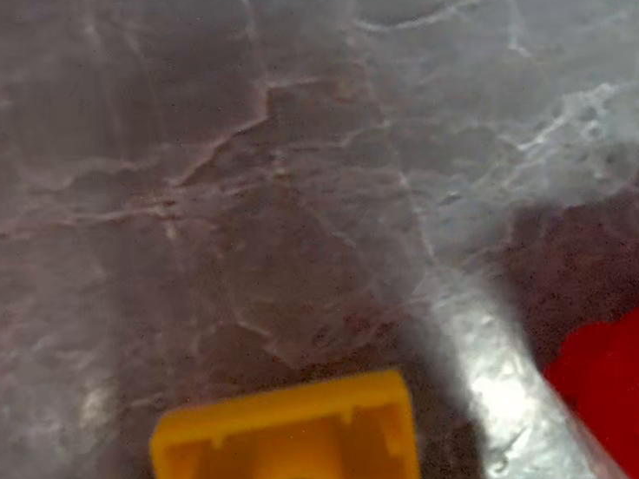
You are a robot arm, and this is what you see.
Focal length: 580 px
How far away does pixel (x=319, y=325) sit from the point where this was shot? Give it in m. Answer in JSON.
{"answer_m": 0.094}
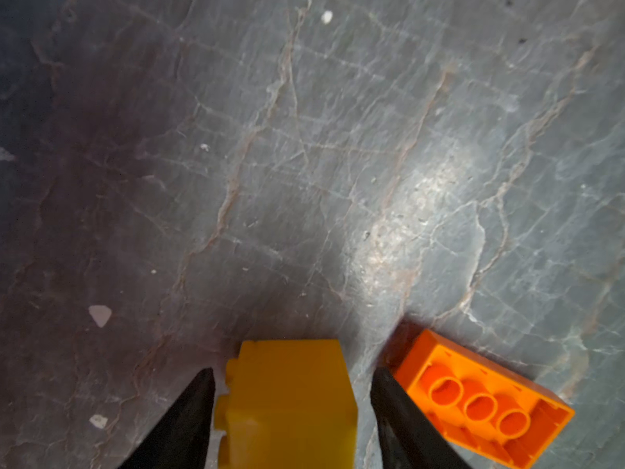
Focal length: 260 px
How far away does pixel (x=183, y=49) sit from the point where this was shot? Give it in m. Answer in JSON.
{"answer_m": 0.078}
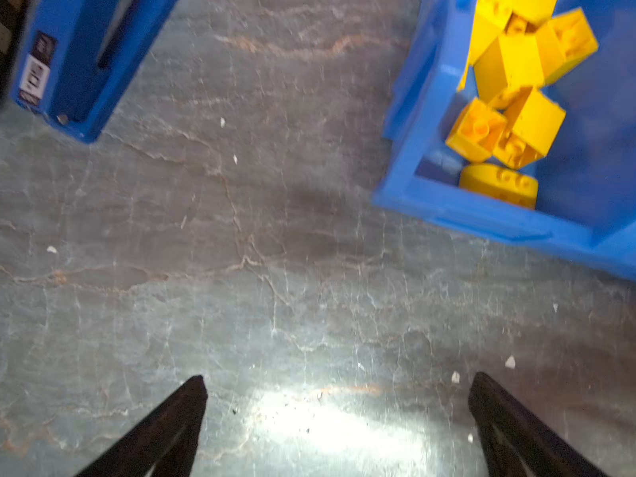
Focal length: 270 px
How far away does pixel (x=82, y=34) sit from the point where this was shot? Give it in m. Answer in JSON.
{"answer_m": 0.177}
